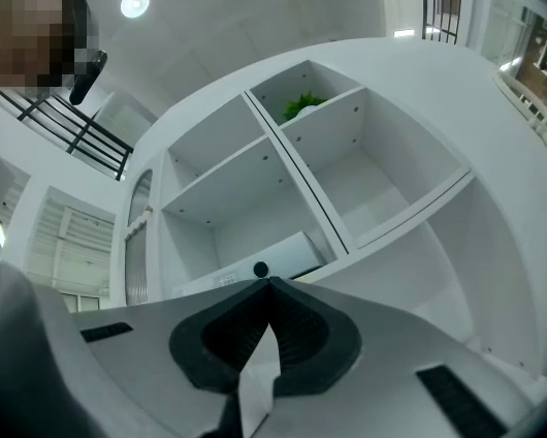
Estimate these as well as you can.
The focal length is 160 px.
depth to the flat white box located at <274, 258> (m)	0.25
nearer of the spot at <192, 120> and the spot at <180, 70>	spot at <192, 120>
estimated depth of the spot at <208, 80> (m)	2.32
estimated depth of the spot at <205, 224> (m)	0.58
